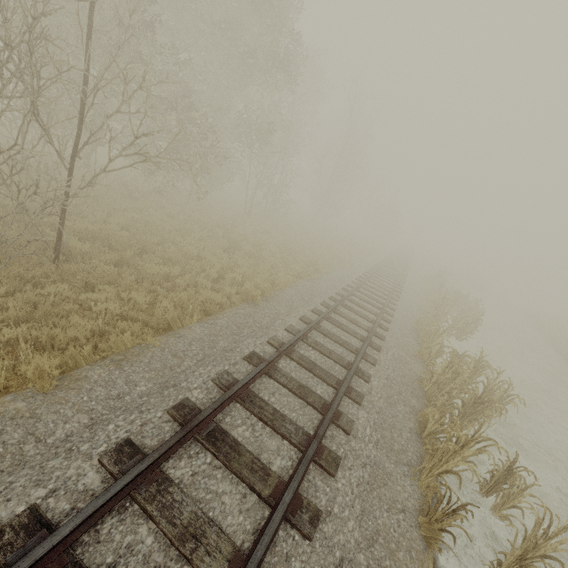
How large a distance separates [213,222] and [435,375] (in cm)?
1382

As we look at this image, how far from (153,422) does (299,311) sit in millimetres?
5813

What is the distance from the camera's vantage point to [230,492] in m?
3.55

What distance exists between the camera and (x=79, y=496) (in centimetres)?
296

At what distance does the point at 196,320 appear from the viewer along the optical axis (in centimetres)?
701

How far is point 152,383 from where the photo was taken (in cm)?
471

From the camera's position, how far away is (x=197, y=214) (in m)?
16.1

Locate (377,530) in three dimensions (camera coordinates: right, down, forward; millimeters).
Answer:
(1312, 3452, 3980)

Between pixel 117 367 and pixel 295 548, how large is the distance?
12.0 ft

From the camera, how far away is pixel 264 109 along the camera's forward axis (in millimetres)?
17391

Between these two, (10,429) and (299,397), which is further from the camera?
(299,397)

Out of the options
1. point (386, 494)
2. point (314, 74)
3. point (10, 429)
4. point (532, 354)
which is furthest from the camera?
point (314, 74)

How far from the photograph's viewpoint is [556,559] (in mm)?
4539

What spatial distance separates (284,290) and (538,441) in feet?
32.5

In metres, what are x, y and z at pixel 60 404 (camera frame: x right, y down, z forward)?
(-3.03, 1.64, 3.86)

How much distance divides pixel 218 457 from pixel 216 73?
1675 cm

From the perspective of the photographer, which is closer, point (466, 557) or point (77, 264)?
point (466, 557)

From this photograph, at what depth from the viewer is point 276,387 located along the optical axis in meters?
5.56

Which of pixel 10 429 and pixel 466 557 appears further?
pixel 466 557

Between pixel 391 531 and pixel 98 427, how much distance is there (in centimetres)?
430

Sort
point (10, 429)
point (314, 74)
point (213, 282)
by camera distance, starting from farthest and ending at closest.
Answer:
1. point (314, 74)
2. point (213, 282)
3. point (10, 429)

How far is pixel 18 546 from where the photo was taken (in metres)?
2.46
